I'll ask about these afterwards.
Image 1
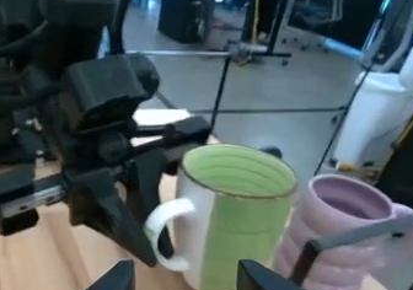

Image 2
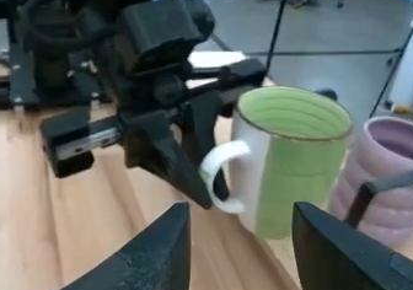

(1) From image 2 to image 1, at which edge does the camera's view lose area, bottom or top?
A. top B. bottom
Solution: B
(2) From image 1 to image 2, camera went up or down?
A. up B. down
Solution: B
